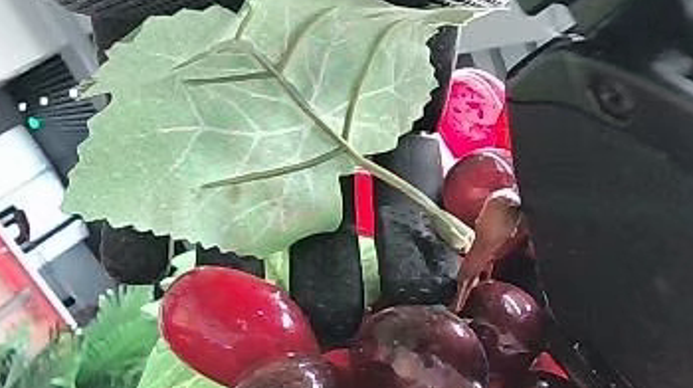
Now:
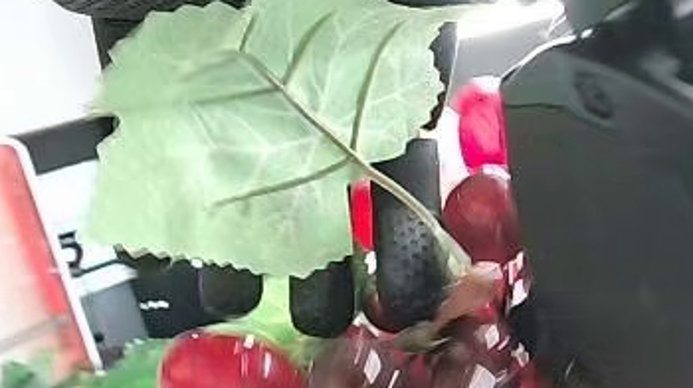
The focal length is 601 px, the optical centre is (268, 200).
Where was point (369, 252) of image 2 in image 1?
moved
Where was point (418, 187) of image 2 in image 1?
moved
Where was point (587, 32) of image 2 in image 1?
on the gripper
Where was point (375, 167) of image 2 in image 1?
moved
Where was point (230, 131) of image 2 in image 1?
moved
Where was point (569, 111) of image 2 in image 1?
on the gripper
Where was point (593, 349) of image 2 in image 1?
on the gripper
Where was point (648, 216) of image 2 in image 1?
on the gripper
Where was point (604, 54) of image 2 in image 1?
on the gripper
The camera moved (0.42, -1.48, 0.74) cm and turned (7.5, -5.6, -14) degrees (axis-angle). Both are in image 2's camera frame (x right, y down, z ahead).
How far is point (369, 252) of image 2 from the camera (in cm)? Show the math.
Same point in image 1: it moved, so can't triangulate
Estimated depth: about 12.5 cm
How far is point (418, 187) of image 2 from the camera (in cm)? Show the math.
Same point in image 1: it moved, so can't triangulate
Estimated depth: about 12.4 cm
